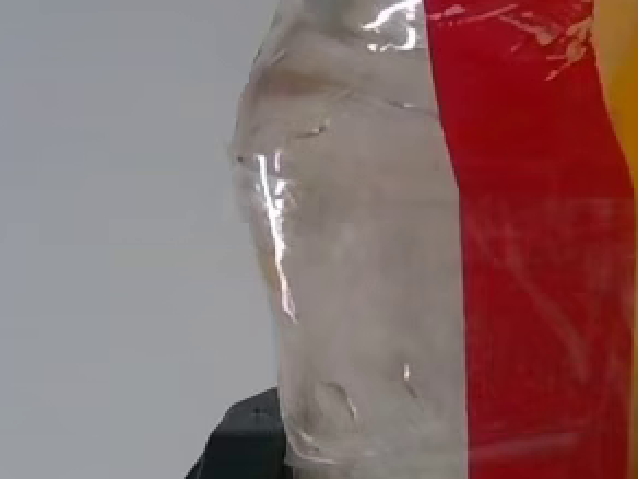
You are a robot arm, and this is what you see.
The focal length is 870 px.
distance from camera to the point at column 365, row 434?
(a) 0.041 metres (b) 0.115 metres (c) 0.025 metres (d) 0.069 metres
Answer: d
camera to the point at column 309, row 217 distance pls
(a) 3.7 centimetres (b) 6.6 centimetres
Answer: b
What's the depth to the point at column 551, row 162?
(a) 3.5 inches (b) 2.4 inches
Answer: b
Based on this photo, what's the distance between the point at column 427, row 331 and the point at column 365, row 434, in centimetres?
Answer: 1.1 centimetres
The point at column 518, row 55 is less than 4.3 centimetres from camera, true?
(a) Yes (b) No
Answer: b
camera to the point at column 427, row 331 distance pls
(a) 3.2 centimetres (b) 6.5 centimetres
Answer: b
